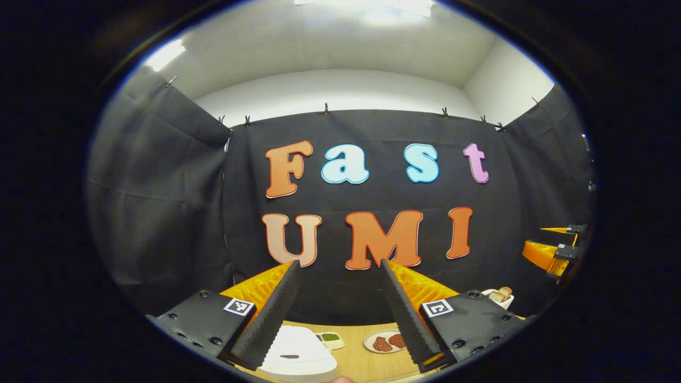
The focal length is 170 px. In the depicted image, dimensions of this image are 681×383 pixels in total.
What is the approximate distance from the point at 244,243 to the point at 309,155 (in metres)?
0.689

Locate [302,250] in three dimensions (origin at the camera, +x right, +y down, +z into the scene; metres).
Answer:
(-0.179, 0.306, 0.749)

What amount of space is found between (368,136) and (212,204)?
37.99 inches

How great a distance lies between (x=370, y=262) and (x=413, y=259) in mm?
188

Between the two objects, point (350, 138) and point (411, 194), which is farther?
point (350, 138)

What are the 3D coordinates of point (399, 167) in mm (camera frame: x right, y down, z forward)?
(263, -130, 723)

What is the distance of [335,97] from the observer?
3.100ft

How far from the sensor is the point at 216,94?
1062 mm

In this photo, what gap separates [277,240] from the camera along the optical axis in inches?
31.27

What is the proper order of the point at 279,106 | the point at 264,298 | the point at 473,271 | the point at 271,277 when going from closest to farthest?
the point at 264,298
the point at 271,277
the point at 473,271
the point at 279,106

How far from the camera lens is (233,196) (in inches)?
34.96

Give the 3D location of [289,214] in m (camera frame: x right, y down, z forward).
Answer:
(-0.250, 0.119, 0.801)

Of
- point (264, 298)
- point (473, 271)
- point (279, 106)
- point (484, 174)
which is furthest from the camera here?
point (279, 106)

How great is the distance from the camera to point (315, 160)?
0.836 meters

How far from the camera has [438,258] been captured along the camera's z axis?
0.595 meters

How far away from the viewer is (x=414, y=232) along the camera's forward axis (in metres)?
0.652

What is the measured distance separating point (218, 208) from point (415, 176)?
3.561 feet

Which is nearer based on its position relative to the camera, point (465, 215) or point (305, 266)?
point (465, 215)

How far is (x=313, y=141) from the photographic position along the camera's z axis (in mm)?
865

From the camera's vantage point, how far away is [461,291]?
1.668ft

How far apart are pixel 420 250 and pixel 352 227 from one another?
315 mm

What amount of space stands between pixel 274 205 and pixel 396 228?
0.603 meters

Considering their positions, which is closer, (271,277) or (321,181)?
(271,277)
